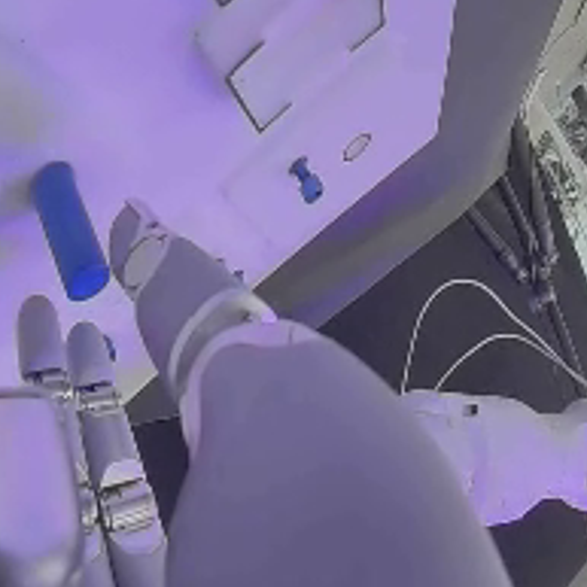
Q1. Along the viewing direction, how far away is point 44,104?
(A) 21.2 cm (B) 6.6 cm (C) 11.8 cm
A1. (C) 11.8 cm

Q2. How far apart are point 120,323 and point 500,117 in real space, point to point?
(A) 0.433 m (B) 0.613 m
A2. (A) 0.433 m

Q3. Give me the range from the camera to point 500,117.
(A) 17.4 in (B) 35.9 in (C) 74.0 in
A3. (A) 17.4 in

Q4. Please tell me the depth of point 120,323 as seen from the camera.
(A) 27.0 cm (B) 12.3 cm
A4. (A) 27.0 cm

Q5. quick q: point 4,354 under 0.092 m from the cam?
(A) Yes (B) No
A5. (B) No

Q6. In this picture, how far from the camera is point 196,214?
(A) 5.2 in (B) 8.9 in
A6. (B) 8.9 in

